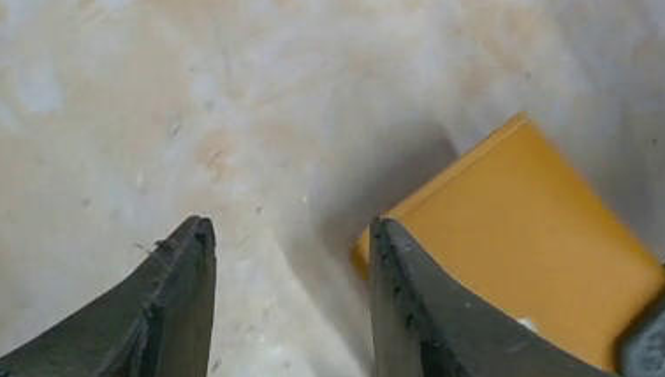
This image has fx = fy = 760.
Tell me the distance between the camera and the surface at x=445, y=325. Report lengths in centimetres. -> About 9.7 centimeters
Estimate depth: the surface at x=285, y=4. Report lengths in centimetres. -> About 25.3 centimeters
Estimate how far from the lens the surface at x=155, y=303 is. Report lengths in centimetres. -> About 9.9 centimeters
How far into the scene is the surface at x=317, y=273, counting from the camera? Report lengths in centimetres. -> About 24.5 centimeters
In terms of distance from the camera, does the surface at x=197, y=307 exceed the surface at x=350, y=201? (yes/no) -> No
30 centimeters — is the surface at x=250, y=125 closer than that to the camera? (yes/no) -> Yes
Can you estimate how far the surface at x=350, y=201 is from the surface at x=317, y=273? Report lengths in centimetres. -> About 2.7 centimeters
